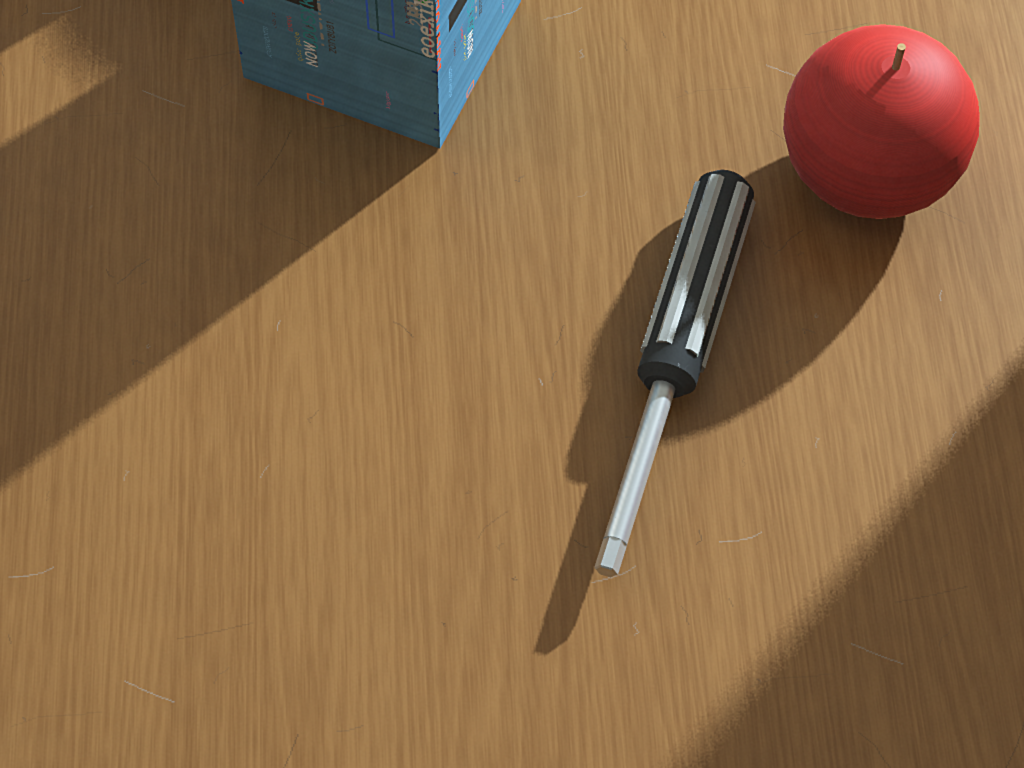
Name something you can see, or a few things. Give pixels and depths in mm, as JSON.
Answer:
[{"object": "screwdriver", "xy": [681, 331], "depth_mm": 646}]

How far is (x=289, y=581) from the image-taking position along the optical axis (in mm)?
626

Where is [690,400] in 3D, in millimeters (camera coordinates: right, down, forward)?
(55, 5, 657)

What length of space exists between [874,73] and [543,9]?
133mm

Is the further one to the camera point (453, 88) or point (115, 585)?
point (453, 88)

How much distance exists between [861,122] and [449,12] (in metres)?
0.13

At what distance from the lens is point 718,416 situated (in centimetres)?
65.4

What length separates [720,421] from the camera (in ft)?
2.14

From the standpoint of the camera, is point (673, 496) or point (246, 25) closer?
point (673, 496)

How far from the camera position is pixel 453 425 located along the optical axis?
65.1 centimetres

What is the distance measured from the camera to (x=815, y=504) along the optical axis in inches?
25.19

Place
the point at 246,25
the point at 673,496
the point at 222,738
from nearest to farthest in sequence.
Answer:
the point at 222,738 < the point at 673,496 < the point at 246,25

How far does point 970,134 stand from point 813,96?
5.0 cm

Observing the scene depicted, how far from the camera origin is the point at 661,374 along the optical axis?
642 mm

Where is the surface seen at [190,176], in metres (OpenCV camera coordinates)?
(-0.105, -0.068, 0.695)

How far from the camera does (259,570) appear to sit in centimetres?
62.7

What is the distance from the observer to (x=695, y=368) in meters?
0.65

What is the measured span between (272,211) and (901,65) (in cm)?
20.5
